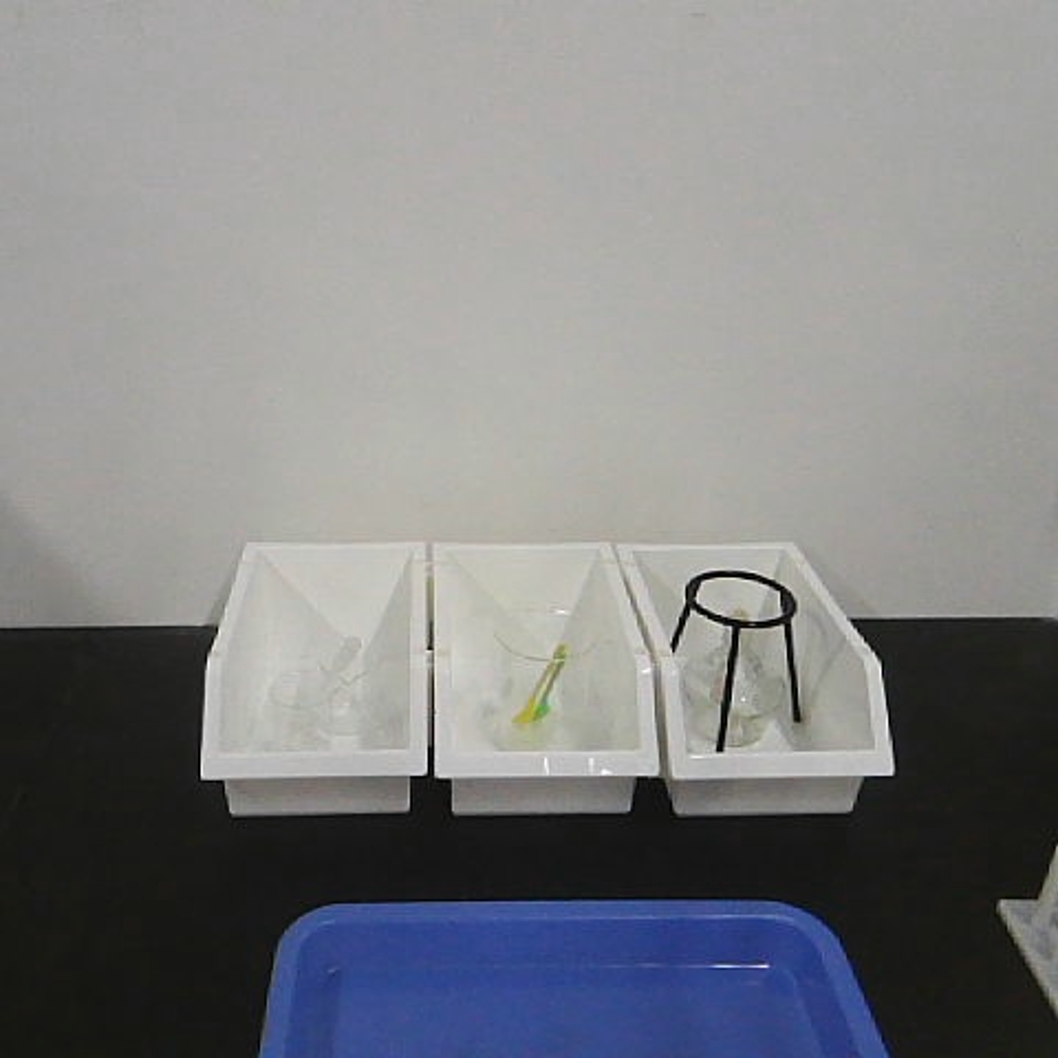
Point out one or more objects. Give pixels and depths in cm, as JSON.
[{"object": "glass beaker in middle bin", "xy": [534, 657], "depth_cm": 93.8}, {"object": "glassware in left bin", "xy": [305, 708], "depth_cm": 87.8}, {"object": "black wire tripod stand", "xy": [693, 609], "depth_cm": 92.5}, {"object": "glass flask in right bin", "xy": [752, 679], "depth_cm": 84.8}, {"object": "yellow green dropper", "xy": [536, 710], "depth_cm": 85.6}]
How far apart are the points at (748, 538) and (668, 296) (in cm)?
23.9
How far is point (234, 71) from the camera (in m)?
0.829
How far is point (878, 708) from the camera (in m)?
0.761
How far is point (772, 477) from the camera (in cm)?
97.0
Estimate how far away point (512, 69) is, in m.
0.830
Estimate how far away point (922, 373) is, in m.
0.944
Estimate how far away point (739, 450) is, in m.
0.960
